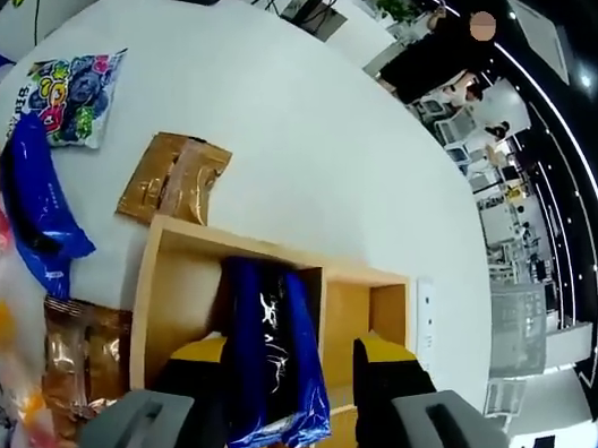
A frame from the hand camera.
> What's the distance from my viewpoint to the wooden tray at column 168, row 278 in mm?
127
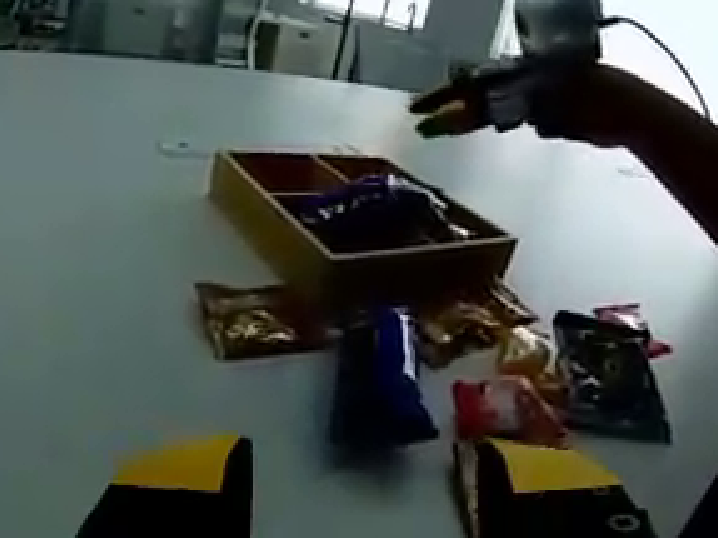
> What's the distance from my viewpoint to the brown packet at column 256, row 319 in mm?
316
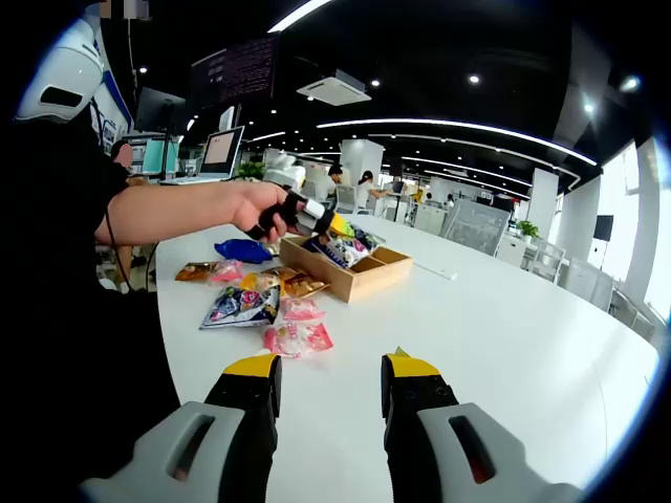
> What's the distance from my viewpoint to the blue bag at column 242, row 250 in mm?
396
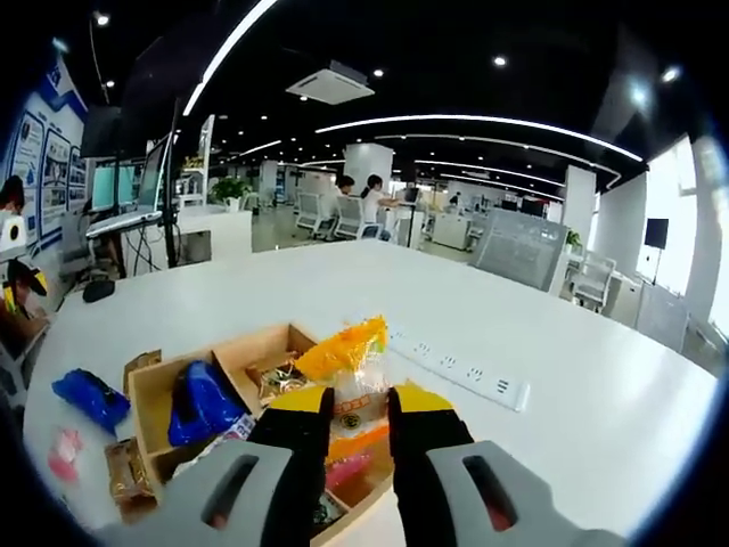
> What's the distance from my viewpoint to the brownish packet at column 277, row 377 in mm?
218
